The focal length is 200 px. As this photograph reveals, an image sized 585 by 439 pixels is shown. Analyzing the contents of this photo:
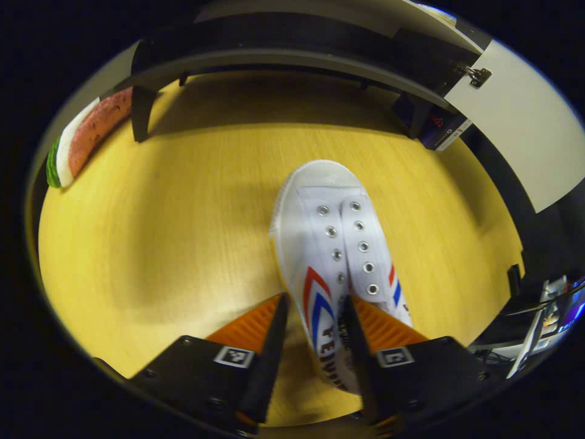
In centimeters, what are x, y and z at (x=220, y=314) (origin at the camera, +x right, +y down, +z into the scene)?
(-6.5, 9.2, 14.4)

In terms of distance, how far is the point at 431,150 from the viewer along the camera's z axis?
308mm

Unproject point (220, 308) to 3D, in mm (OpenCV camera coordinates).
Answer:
(-65, 87, 146)

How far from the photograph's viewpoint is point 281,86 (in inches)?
12.63

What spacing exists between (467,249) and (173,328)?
402 millimetres

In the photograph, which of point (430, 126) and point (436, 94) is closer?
point (436, 94)

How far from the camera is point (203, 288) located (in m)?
0.151

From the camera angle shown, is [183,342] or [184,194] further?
[184,194]

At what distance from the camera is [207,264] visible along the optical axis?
0.526 feet

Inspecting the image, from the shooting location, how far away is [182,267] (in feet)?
0.509

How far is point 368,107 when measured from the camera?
33.5cm

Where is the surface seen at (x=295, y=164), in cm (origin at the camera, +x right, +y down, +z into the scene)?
(0.2, -7.4, 22.4)

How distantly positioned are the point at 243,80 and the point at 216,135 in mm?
248

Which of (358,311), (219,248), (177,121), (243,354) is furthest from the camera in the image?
(177,121)

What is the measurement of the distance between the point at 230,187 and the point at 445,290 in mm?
299

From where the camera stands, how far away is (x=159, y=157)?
19.9cm

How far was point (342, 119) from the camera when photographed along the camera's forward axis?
28.9cm

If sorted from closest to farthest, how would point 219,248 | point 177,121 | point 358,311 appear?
point 358,311
point 219,248
point 177,121

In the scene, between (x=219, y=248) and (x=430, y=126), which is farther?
(x=430, y=126)

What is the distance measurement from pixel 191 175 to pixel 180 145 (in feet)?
0.226

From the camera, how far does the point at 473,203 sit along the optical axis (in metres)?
0.268

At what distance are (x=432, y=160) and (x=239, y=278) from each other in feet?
1.290

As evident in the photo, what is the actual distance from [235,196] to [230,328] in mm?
141
